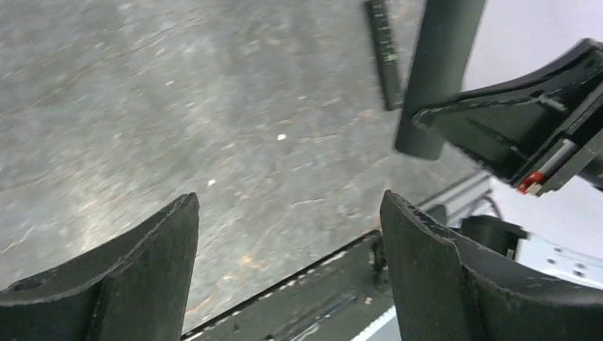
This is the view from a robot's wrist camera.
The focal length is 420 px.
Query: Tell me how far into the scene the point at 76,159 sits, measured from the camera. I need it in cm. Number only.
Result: 30.5
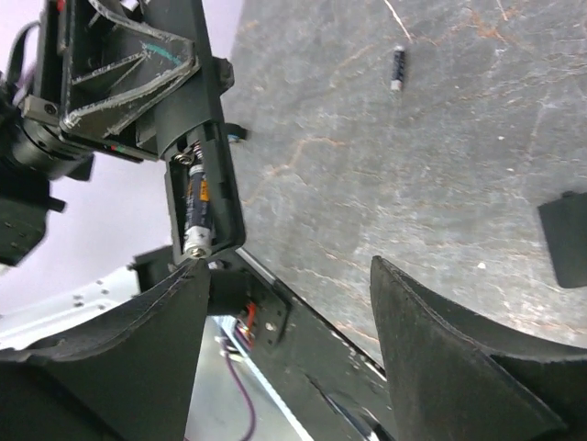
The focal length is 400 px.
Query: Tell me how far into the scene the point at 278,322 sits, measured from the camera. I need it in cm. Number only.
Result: 48.2
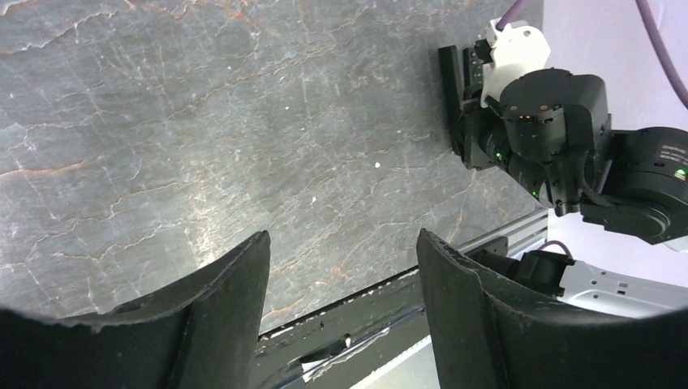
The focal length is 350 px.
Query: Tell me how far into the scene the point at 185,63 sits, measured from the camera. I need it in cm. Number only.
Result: 27.3
